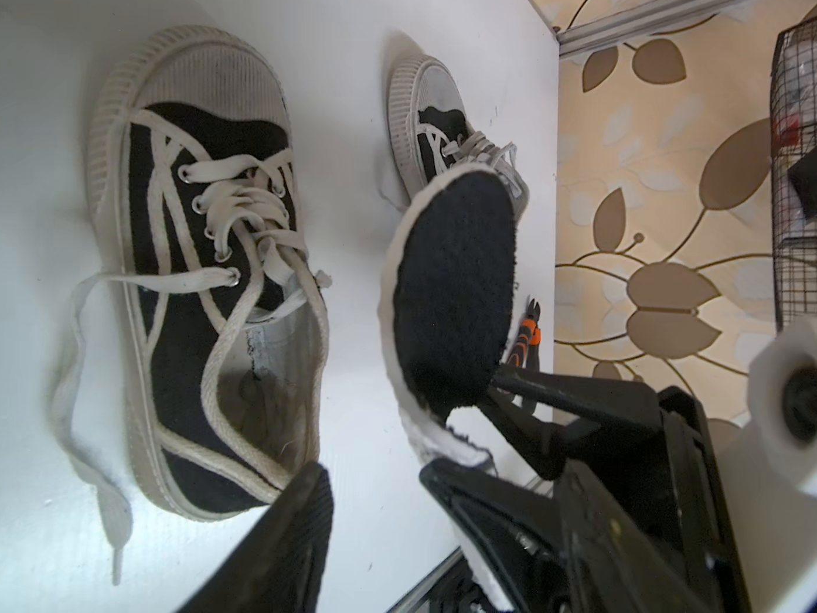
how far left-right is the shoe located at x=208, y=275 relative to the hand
For the shoe located at x=208, y=275: 0.105 meters left.

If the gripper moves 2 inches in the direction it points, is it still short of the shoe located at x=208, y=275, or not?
Yes

